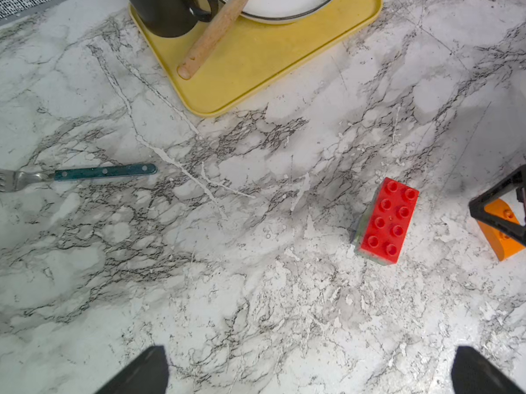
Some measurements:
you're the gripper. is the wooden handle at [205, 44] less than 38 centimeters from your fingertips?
Yes
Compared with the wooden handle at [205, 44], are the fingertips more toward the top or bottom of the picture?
The fingertips are closer to the bottom edge than the wooden handle at [205, 44].
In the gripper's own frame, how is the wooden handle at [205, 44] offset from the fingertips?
You'd move 92 millimeters left, 81 millimeters up and 243 millimeters forward.
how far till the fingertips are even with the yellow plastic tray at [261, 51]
Roughly 363 millimeters.
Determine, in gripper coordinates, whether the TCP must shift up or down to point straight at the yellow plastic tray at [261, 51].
Shift up.
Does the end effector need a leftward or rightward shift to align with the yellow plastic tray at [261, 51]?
Left, judging by the image.
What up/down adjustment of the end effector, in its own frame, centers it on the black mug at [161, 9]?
The TCP, moving up or down in the tool frame to center on the black mug at [161, 9], needs to go 114 millimeters up.
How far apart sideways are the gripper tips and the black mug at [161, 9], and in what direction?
173 millimeters left.
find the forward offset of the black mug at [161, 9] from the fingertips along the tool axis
Still 350 millimeters.
